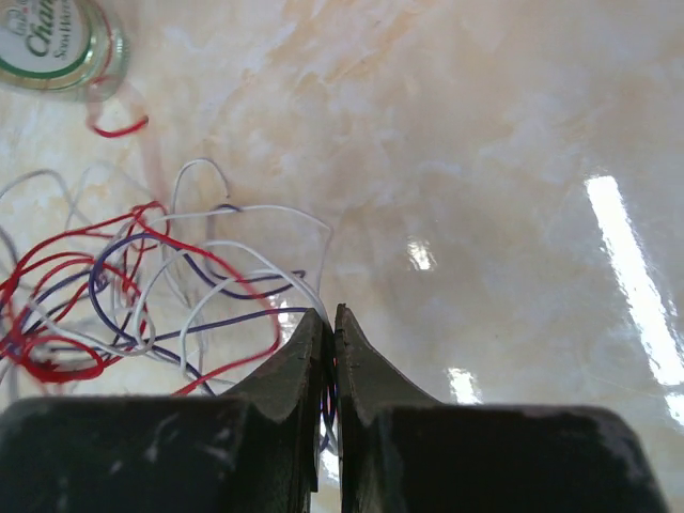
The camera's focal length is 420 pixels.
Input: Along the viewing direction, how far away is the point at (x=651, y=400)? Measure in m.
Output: 0.161 m.
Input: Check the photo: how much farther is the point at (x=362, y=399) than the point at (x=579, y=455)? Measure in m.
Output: 0.044 m.
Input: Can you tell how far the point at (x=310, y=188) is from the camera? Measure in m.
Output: 0.208 m.
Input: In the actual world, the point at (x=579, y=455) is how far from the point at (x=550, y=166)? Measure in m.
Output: 0.161 m.
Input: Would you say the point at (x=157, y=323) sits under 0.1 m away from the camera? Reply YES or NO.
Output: NO.
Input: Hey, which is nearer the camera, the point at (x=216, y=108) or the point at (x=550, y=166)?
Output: The point at (x=550, y=166).
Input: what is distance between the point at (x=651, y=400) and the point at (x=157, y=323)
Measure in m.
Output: 0.249 m.
